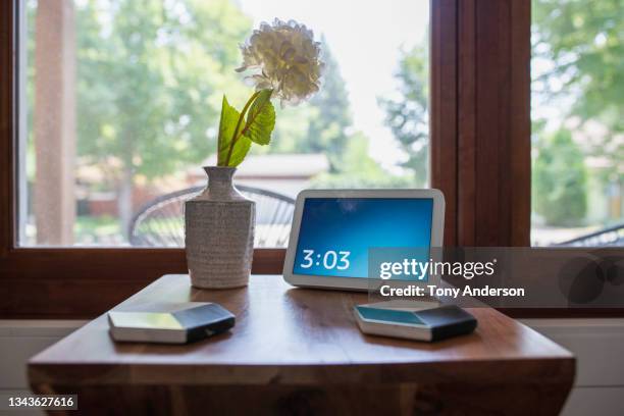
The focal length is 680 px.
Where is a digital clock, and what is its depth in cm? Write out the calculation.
Position in the image: (357, 231)
Opposite edges: (289, 249), (433, 210)
Size in the image = √((433 - 289)² + (249 - 210)²) = 149 px
True size ≈ 18.9 cm
Depth = focal length × true size / size in the image = 680 × 18.9 / 149 = 86.3 cm
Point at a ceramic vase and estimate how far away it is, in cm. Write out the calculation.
Position in the image: (219, 232)
Opposite edges: (218, 288), (220, 167)
Size in the image = √((220 - 218)² + (288 - 167)²) = 121 px
True size ≈ 14.8 cm
Depth = focal length × true size / size in the image = 680 × 14.8 / 121 = 83.2 cm
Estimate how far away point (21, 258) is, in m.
1.05
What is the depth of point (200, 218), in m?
0.83
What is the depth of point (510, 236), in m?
1.06
